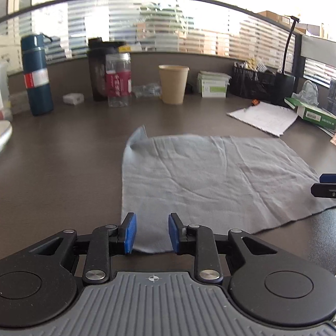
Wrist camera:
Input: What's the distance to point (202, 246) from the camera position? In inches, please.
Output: ~3.1 inches
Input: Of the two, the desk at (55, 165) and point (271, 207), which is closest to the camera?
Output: point (271, 207)
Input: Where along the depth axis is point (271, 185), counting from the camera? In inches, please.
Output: ~8.9 inches
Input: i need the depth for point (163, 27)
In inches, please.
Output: ~19.5 inches
